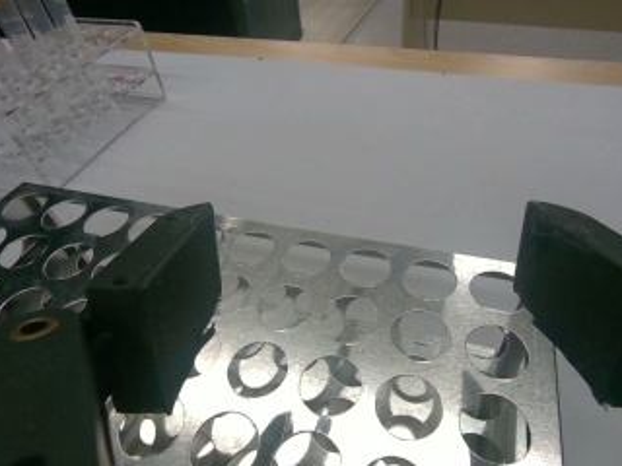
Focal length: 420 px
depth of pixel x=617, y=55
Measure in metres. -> Approximately 1.81 metres.
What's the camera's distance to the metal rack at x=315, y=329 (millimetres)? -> It's roughly 139 millimetres from the lens.
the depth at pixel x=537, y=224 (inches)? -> Its depth is about 4 inches.
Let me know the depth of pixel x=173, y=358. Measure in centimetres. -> 8 centimetres or so.
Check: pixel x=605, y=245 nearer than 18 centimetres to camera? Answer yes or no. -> yes
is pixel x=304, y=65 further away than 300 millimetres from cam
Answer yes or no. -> yes
